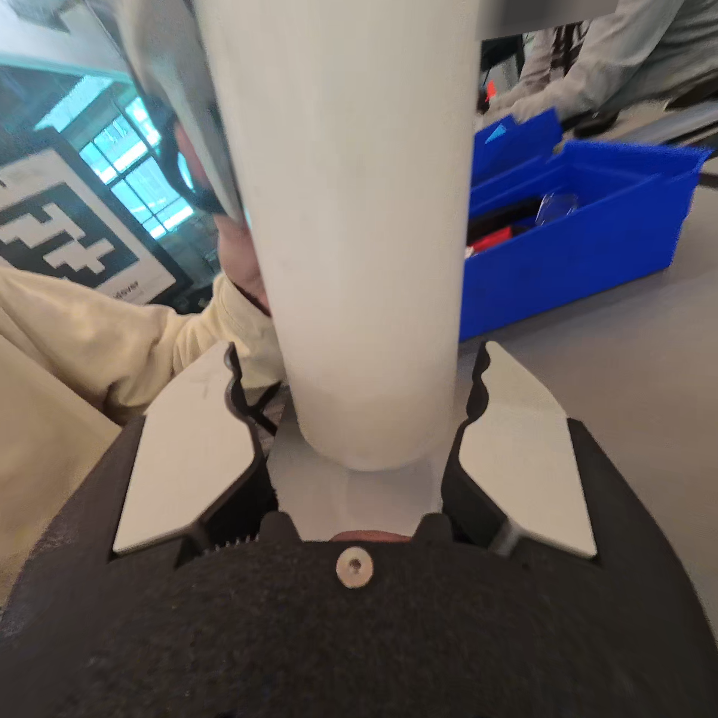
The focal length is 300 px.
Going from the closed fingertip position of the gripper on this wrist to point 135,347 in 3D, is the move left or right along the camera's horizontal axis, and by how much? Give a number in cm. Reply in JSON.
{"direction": "left", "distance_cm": 30.5}

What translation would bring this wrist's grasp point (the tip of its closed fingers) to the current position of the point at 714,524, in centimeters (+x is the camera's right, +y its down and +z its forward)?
(19.0, 9.8, 1.8)

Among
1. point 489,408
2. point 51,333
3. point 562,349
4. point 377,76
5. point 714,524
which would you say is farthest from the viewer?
point 51,333

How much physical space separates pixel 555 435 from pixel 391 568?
0.06 m

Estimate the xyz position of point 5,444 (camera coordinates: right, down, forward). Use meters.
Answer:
(-0.342, 0.083, 0.292)

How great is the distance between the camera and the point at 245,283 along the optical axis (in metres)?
0.22

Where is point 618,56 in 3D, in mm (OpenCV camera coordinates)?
(610, -711, 709)

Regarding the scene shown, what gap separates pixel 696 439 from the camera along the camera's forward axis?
0.19 m

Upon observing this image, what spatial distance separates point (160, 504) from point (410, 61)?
105mm

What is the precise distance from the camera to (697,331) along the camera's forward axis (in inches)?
9.48

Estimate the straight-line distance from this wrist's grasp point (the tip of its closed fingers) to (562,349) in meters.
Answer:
0.24

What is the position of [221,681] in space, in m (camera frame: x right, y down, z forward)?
(-0.017, 0.041, 0.038)

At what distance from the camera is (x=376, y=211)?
7.5 cm

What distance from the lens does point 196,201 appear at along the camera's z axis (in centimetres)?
13.6

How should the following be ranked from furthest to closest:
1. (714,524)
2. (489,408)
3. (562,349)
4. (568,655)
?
1. (562,349)
2. (714,524)
3. (489,408)
4. (568,655)

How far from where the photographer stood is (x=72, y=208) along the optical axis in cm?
51.8

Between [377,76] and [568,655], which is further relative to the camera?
[377,76]

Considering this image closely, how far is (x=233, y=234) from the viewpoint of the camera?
0.583 feet

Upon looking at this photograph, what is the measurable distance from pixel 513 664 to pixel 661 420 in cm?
25.2

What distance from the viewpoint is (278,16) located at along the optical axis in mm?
59

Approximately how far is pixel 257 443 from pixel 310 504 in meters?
0.24

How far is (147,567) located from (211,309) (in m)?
0.34

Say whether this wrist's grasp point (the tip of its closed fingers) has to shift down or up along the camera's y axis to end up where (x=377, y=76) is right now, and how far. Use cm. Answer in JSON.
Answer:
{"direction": "up", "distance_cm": 4.9}

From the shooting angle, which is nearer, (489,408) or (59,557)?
(59,557)

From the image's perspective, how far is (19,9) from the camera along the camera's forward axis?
229.1cm

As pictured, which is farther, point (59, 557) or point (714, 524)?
point (714, 524)

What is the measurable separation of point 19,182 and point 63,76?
435.3 centimetres
